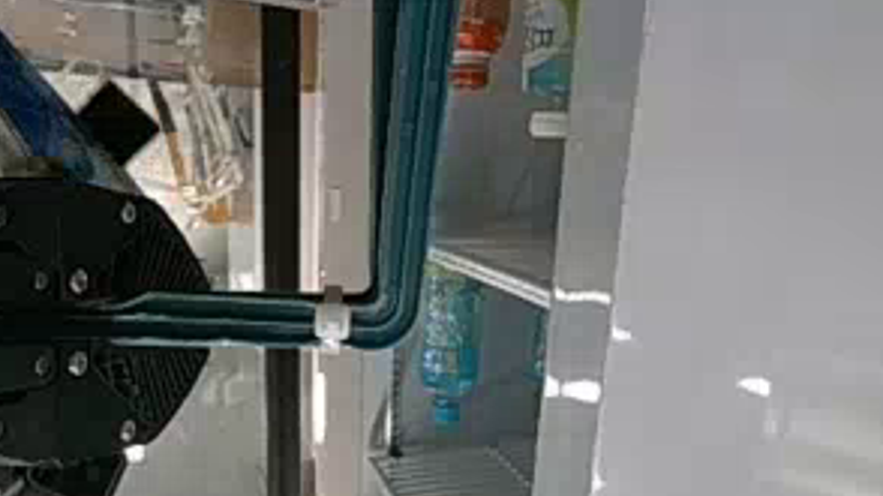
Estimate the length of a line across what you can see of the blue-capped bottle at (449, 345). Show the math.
Real size ≈ 5.9 cm
Endpoints: (425, 345), (479, 347)
Apparent size = √((479 - 425)² + (347 - 345)²) = 54 px
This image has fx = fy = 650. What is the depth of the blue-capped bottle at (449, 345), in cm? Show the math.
Depth = focal length · real size / apparent size = 650 · 5.9 / 54 = 71.0 cm
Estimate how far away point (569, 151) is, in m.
0.274
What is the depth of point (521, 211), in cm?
79.4
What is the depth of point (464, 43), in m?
0.612
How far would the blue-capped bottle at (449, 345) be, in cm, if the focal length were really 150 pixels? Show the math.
Depth = focal length · real size / apparent size = 150 · 5.9 / 54 = 16.4 cm
